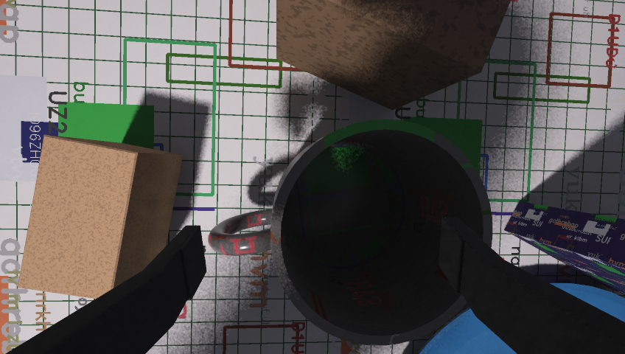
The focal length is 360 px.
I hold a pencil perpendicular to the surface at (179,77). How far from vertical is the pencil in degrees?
0 deg
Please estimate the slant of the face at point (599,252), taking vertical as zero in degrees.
0 deg
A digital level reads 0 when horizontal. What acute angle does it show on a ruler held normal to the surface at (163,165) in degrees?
0 deg
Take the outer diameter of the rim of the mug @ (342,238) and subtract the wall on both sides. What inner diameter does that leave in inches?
3.4 in
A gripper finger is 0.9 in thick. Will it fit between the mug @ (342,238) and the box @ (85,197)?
yes
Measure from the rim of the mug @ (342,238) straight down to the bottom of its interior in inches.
4.6 in
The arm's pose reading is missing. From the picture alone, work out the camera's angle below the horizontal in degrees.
84 deg
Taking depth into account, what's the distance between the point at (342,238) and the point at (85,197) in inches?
6.5 in
